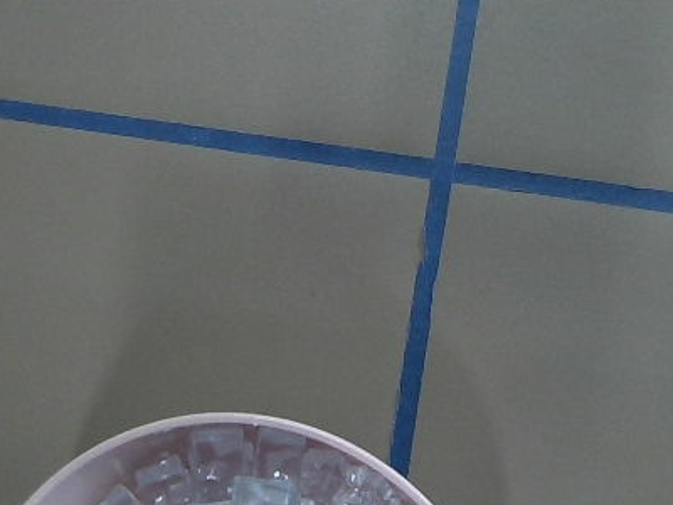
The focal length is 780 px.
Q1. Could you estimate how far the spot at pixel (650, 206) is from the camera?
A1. The depth is 36.6 centimeters.

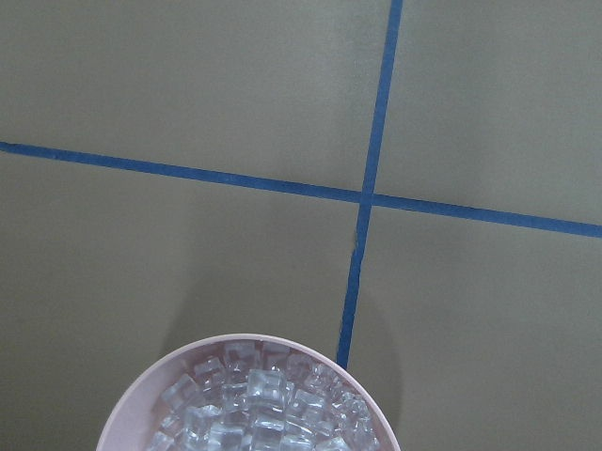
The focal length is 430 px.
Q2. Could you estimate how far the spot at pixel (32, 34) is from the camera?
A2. The depth is 41.7 centimeters.

